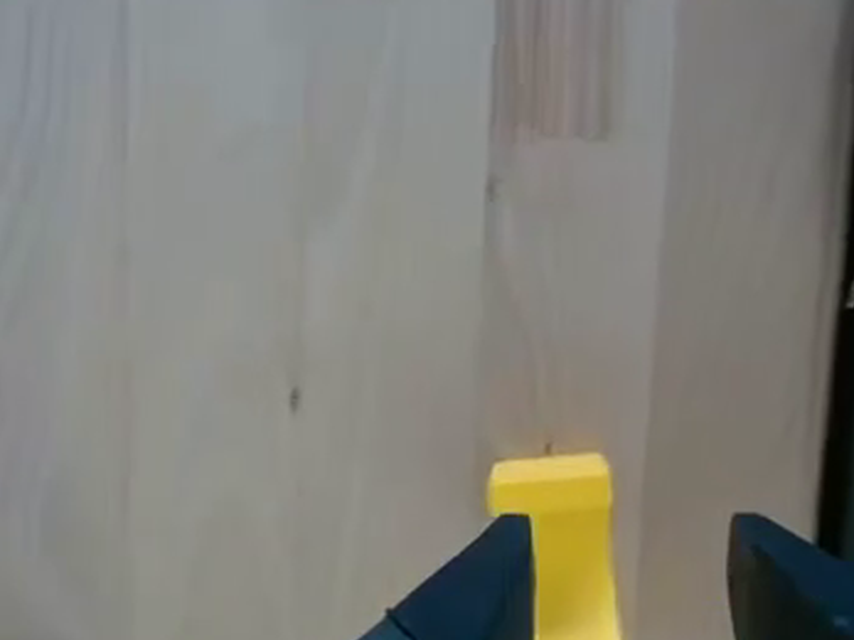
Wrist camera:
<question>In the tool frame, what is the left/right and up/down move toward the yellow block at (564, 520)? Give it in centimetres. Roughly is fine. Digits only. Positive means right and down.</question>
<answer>[-1, 4]</answer>
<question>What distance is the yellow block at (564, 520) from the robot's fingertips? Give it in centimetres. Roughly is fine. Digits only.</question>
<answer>10</answer>
